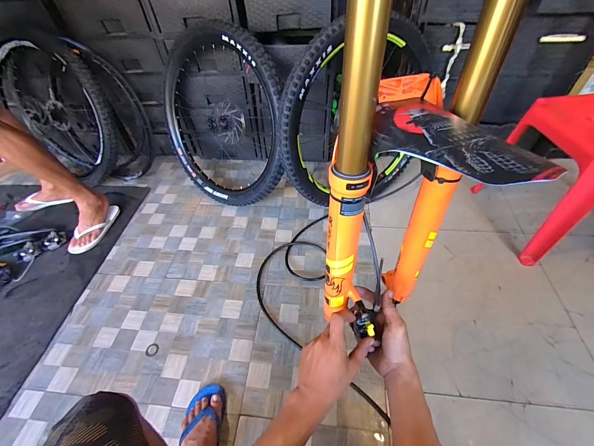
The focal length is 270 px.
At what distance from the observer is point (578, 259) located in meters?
1.029

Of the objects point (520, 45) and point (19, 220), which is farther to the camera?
point (19, 220)

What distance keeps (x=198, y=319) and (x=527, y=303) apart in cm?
111.6

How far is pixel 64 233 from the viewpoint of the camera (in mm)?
1196

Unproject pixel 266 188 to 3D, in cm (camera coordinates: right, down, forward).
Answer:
(-12.1, -13.8, 109.2)

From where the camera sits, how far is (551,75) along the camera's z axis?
3.528 ft

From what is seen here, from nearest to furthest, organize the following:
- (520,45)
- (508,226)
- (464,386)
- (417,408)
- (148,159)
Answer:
(417,408)
(464,386)
(520,45)
(508,226)
(148,159)

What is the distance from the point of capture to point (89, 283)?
3.434 feet

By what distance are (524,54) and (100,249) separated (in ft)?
6.041

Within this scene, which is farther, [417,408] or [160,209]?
[160,209]

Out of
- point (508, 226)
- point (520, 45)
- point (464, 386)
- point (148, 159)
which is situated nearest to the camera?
point (464, 386)

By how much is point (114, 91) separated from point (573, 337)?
1.997 meters

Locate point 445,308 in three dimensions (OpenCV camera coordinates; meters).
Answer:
(0.487, 0.281, 0.903)

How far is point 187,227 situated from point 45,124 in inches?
32.49

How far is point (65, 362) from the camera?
861mm

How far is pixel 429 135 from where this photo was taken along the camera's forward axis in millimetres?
253

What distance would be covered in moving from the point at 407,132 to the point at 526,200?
128.5 cm

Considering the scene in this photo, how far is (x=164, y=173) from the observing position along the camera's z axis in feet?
4.783

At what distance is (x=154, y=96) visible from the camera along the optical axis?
1309 mm

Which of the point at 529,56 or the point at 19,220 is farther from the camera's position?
the point at 19,220

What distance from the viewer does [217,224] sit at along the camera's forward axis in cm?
123.4

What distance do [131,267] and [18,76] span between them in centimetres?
101.6

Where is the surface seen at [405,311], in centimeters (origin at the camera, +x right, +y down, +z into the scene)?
(35.7, 28.9, 90.0)
